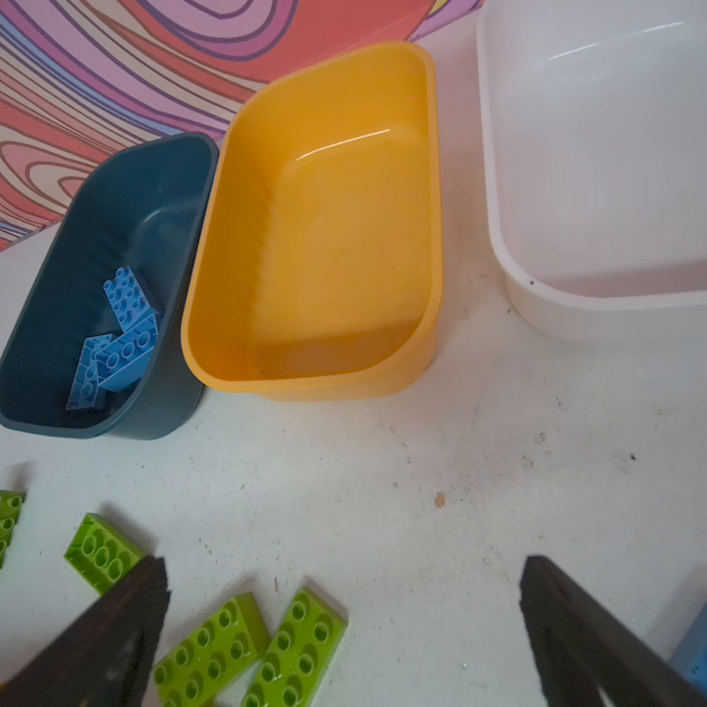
Where would you grab the blue lego at pixel 88,396, its left or right side, to pull it out toward the nearest side edge of the image?
[a] right [b] left
Answer: b
Measured horizontally, which side edge of the photo is a shorter distance from the white container at pixel 704,138: left or right?
[a] left [b] right
Answer: b
For 'the gripper does not have the blue lego at pixel 88,396 on its ___ side' to be inaccurate in the camera view, which word goes in the blank, right or left?
[a] left [b] right
Answer: a
